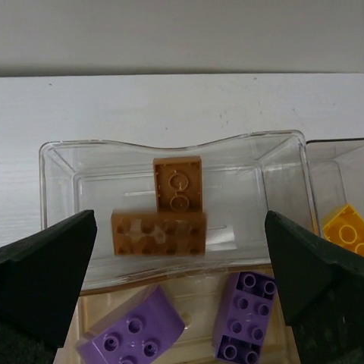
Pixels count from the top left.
How much distance separates the camera from pixel (264, 313)?

20.9 centimeters

Which of pixel (60, 315) or pixel (183, 27) is the shorter distance from the camera?

pixel (60, 315)

i need the depth for the yellow lego at pixel (359, 237)

20.7 centimeters

Determine whether pixel (125, 344) is positioned at a distance of less than 30 centimeters from the camera.

yes

What's the front-to-back distance from pixel (89, 104) to pixel (340, 68), relative to the camera?

3.8 centimeters

Estimate how far from the lens pixel (36, 90) is.

23.7 centimeters

